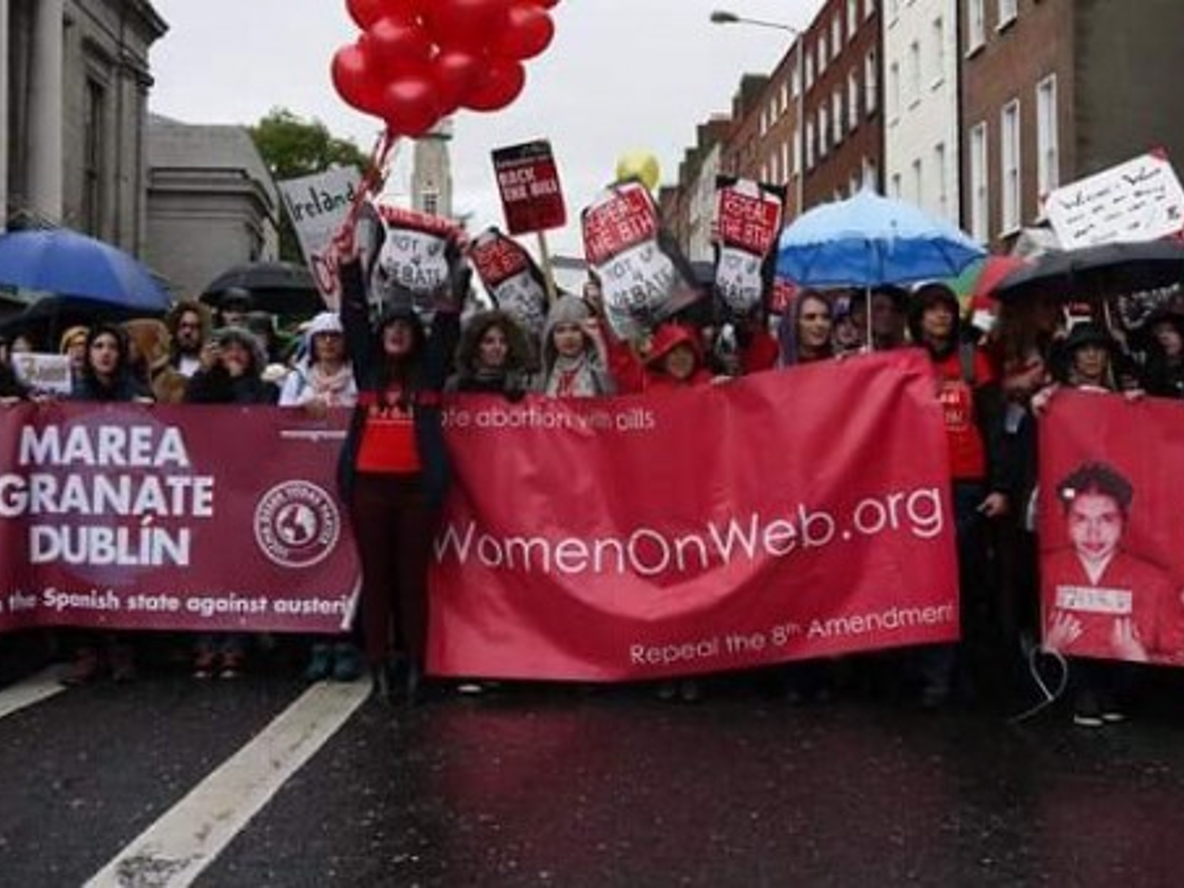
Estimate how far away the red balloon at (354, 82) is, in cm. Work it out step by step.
Endpoints: (347, 44), (368, 114)
Real size ≈ 35.7 cm
Size in pixels = √((368 - 347)² + (114 - 44)²) = 73 px
Focal length ≈ 1440 px
Depth = focal length · real size / size in pixels = 1440 · 35.7 / 73 = 704.2 cm
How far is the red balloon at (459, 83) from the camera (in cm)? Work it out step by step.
Endpoints: (455, 50), (455, 109)
Real size ≈ 29.3 cm
Size in pixels = 109 - 50 = 59 px
Depth = focal length · real size / size in pixels = 1440 · 29.3 / 59 = 715.1 cm
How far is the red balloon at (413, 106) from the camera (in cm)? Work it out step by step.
Endpoints: (413, 76), (413, 137)
Real size ≈ 29.7 cm
Size in pixels = 137 - 76 = 61 px
Depth = focal length · real size / size in pixels = 1440 · 29.7 / 61 = 701.1 cm
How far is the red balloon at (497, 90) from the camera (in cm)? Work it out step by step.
Endpoints: (519, 62), (478, 112)
Real size ≈ 33.4 cm
Size in pixels = √((519 - 478)² + (112 - 62)²) = 65 px
Depth = focal length · real size / size in pixels = 1440 · 33.4 / 65 = 739.9 cm
